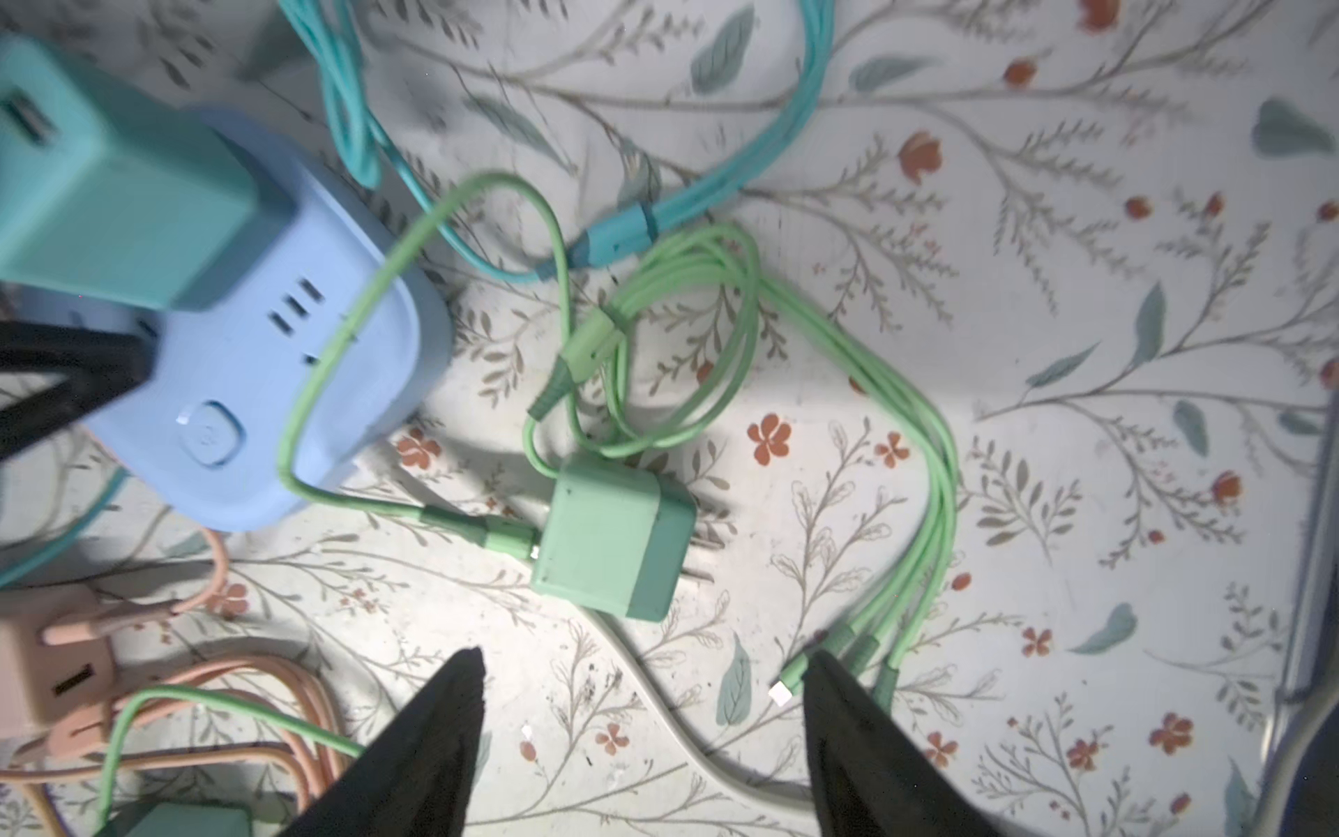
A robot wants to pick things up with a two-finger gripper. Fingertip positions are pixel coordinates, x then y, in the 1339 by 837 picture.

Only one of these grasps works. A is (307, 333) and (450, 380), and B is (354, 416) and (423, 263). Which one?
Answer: A

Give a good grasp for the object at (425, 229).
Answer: [[338, 266], [436, 412]]

